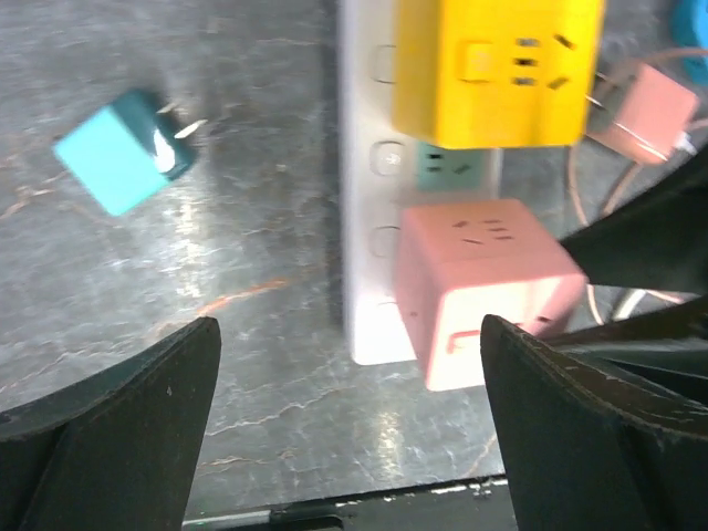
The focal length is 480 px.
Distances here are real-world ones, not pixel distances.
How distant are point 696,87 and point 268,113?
251mm

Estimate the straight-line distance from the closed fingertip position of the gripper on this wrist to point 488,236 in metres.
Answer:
0.079

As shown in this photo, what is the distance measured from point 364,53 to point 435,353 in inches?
5.22

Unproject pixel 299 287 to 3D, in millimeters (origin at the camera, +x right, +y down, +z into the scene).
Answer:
(-31, 12, 275)

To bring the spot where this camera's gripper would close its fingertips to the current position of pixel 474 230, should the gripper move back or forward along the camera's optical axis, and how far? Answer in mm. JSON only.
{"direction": "forward", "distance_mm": 49}

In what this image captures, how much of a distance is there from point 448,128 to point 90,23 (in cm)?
16.8

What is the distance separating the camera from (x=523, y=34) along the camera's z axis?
163 millimetres

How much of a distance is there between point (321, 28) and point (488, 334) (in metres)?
0.171

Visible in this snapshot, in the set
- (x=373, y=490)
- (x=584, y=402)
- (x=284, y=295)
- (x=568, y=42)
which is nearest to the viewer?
(x=584, y=402)

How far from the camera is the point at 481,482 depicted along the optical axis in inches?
14.20

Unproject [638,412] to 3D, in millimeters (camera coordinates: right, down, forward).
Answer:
(46, 24, 76)

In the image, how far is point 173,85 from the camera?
227 mm

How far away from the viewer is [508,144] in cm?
17.6

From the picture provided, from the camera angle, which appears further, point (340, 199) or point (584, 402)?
point (340, 199)

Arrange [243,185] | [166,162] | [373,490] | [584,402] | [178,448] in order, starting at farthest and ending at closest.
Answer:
[373,490], [243,185], [166,162], [178,448], [584,402]

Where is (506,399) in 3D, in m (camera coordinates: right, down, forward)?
(0.039, 0.035, 0.123)

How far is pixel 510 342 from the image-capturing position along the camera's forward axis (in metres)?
0.121

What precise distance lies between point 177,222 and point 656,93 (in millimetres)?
259

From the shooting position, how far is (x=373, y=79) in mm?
215

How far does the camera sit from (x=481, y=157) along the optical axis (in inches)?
9.37

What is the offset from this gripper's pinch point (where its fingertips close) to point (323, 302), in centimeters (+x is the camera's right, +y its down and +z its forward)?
(-1.6, 0.3, 13.2)

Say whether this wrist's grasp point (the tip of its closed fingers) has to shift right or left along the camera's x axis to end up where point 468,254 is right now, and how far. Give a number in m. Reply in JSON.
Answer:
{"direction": "right", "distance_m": 0.046}

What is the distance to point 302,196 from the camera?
0.257 meters

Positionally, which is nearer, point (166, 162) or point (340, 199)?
point (166, 162)

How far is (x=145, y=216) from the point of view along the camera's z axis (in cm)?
24.5

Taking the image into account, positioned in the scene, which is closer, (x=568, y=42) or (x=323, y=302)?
(x=568, y=42)

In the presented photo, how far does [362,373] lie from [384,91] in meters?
0.172
